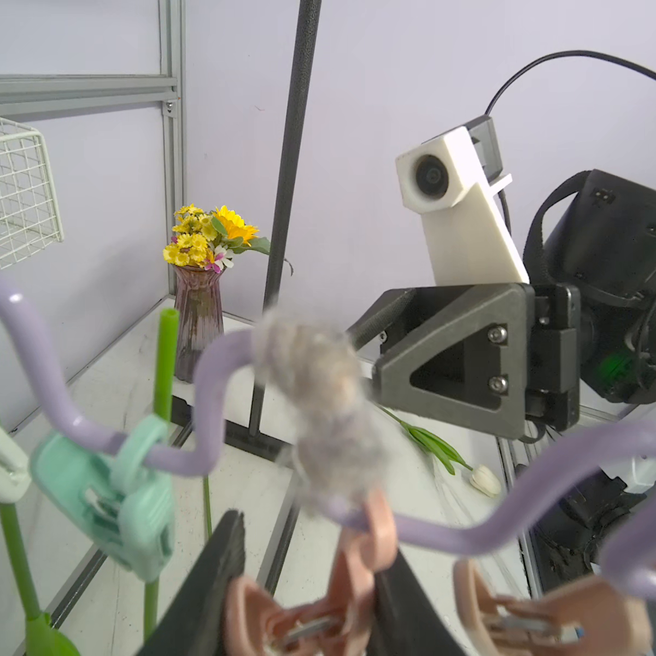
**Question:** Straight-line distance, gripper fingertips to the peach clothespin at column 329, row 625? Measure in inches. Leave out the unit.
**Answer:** 0.8

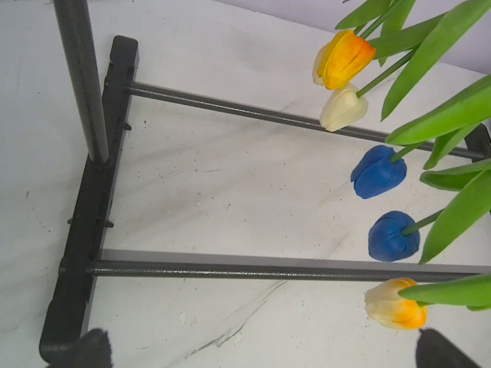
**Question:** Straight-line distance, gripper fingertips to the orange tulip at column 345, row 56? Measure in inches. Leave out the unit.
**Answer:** 8.2

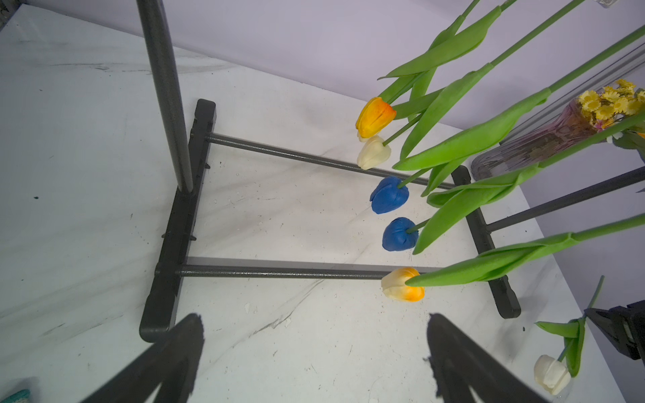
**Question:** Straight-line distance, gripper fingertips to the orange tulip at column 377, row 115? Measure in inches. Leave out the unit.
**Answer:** 8.0

